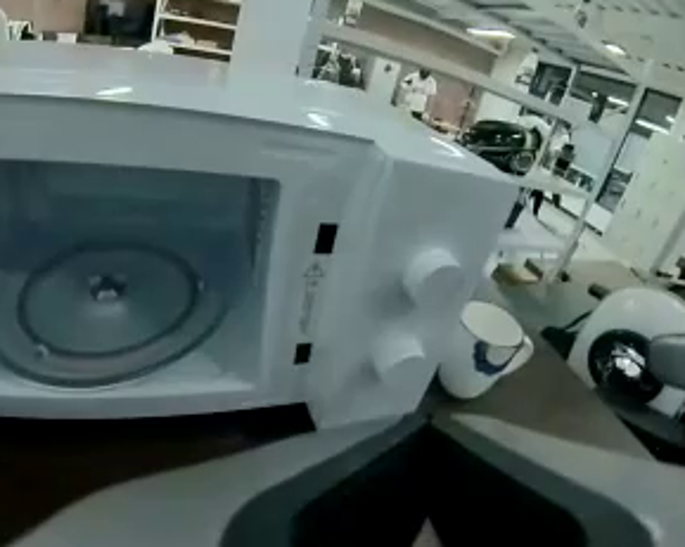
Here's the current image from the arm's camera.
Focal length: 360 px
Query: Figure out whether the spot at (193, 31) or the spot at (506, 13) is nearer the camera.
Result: spot at (506, 13)
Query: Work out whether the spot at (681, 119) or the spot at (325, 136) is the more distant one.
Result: spot at (681, 119)
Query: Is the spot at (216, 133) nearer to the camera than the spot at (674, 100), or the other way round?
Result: spot at (216, 133)
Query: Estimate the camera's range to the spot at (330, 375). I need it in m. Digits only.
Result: 0.26
